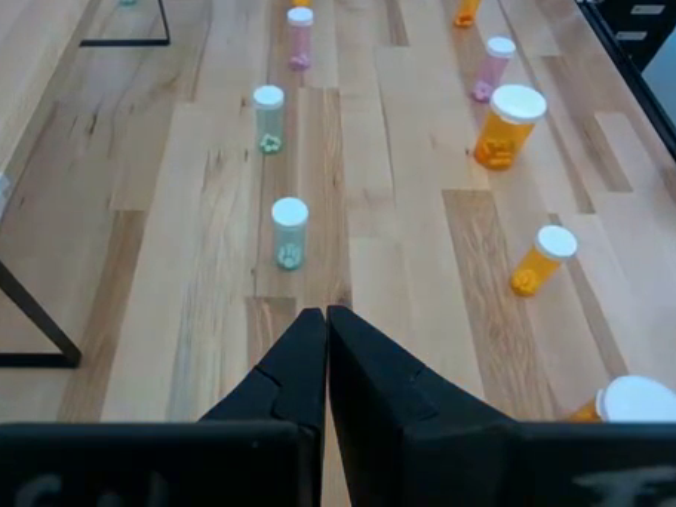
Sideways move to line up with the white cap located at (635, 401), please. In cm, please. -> Right: 18.8 centimeters.
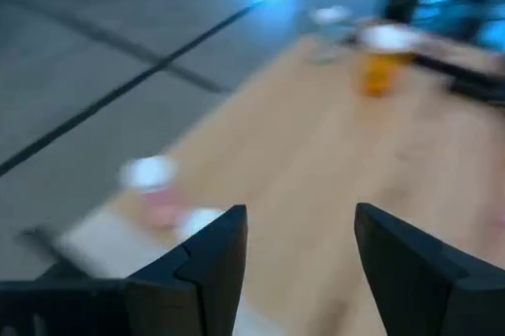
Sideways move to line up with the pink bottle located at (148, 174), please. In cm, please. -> Left: 9.3 centimeters.
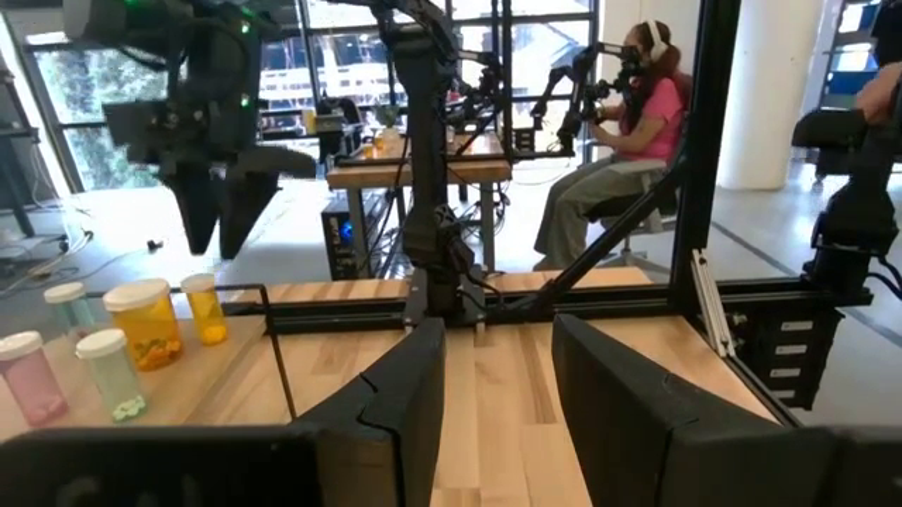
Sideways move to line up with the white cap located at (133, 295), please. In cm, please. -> Left: 26.7 centimeters.
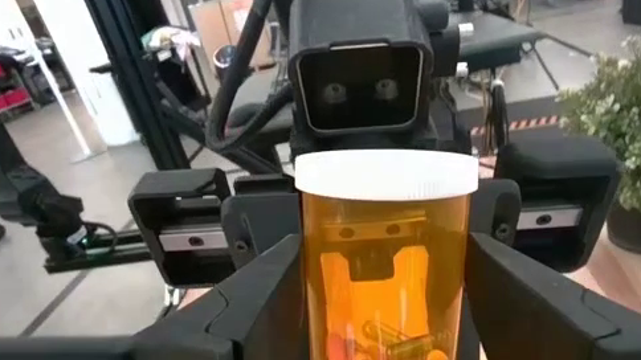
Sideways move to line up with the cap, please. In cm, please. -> Left: 0.8 centimeters.
